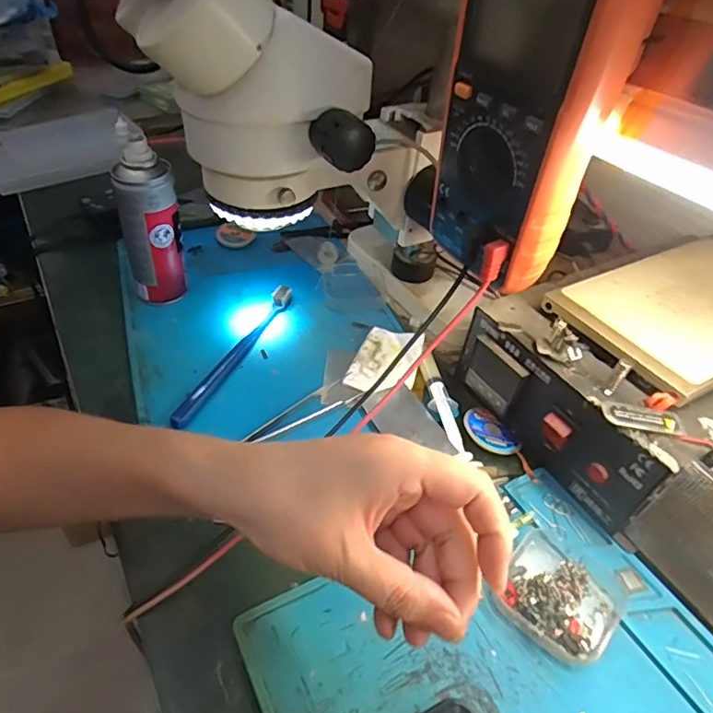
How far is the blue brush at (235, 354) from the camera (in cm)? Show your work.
Opposite edges: (289, 289), (172, 429)
Real size across the view ≈ 16.2 cm
Apparent size = √((289 − 172)² + (429 − 289)²) = 182 px
Focal length ≈ 520 px
Distance = focal length × real size / apparent size = 520 × 16.2 / 182 = 46.3 cm
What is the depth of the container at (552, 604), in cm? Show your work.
Opposite edges: (509, 563), (619, 623)
Real size across the view ≈ 7.5 cm
Apparent size = √((619 − 509)² + (623 − 563)²) = 125 px
Distance = focal length × real size / apparent size = 520 × 7.5 / 125 = 31.2 cm
